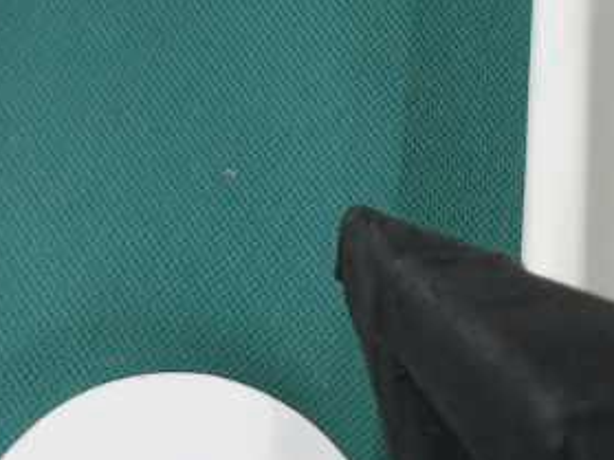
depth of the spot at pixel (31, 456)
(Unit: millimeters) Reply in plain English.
242 mm.
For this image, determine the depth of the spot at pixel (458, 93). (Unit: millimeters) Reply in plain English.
The depth is 295 mm.
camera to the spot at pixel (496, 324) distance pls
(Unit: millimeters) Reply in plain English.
Close to 112 mm.
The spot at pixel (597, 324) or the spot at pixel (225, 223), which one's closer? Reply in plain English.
Pretty sure it's the spot at pixel (597, 324).
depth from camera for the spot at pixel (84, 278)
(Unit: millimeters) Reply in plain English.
270 mm.
